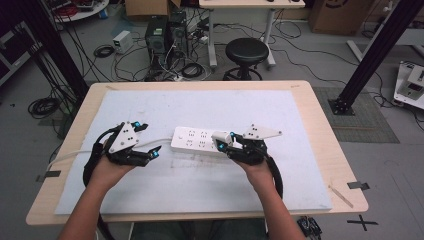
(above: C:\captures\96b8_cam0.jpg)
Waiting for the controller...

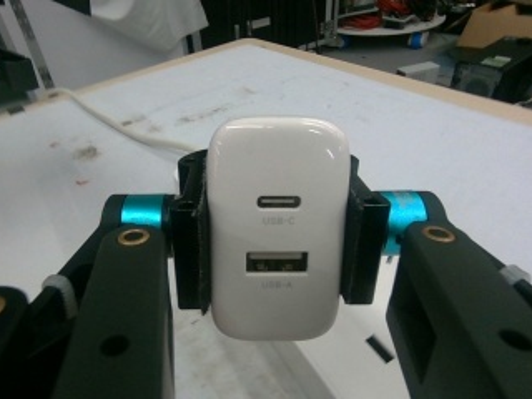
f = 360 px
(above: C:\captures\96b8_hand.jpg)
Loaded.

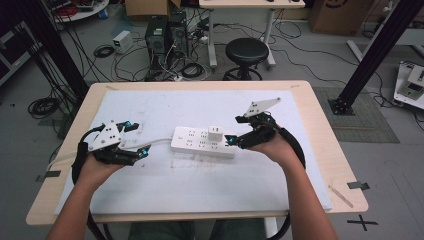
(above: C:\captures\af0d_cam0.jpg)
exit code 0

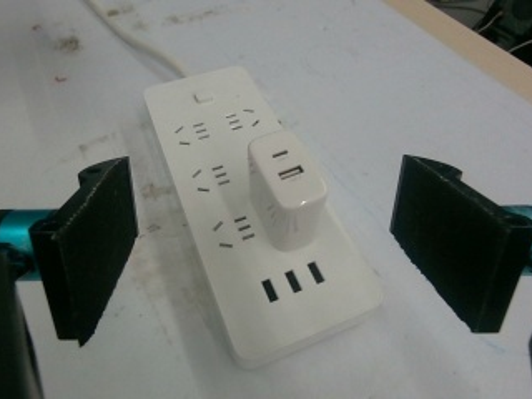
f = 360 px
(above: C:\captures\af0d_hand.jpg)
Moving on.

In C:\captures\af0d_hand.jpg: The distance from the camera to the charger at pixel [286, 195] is 178 mm.
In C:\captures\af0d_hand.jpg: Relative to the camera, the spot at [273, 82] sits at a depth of 335 mm.
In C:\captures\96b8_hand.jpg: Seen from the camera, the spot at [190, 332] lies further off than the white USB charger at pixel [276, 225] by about 106 mm.
